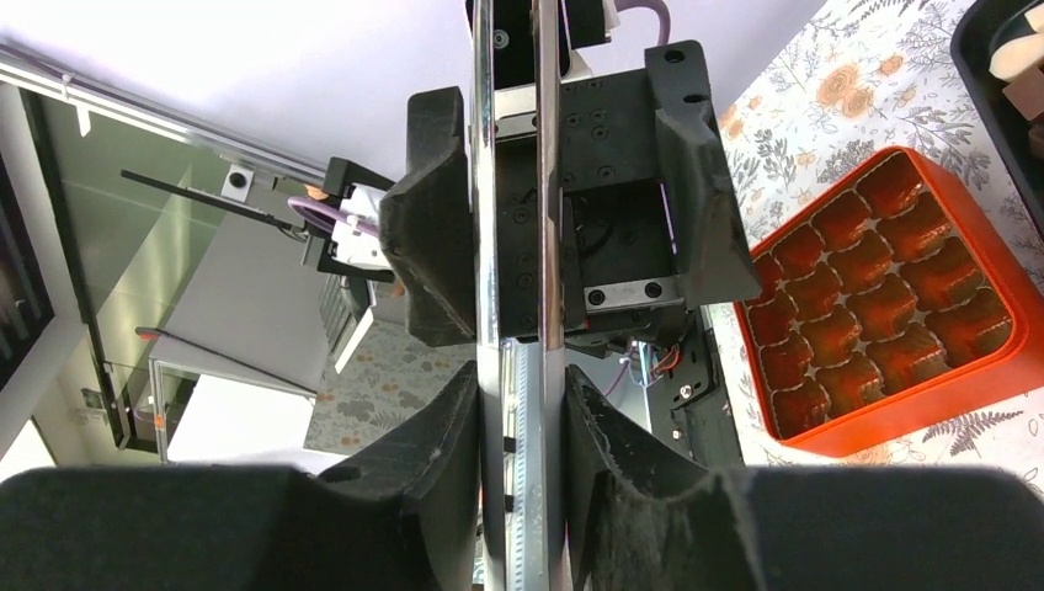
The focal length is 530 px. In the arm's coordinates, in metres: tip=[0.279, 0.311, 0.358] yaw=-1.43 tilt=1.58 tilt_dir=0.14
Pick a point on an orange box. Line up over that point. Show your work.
Orange box: at (951, 353)
Spot straight below the gripper: right of the image
Error right in the image ≈ -0.011 m
Error up in the image ≈ 0.112 m
Image right, in the arm's axes = (cos(yaw), sin(yaw)) = (cos(-1.43), sin(-1.43)) = (0.140, -0.990)
Image up, in the arm's axes = (-sin(yaw), cos(yaw)) = (0.990, 0.140)
Move = error right × image right + error up × image up = -0.011 × (0.140, -0.990) + 0.112 × (0.990, 0.140) = (0.109, 0.027) m
Goal = tip + move = (0.279, 0.311) + (0.109, 0.027) = (0.388, 0.338) m
Distance to move = √(0.109² + 0.027²) = 0.112 m
Lined up before moving (within 0.02 m)? 0.112 ≥ 0.02, so no
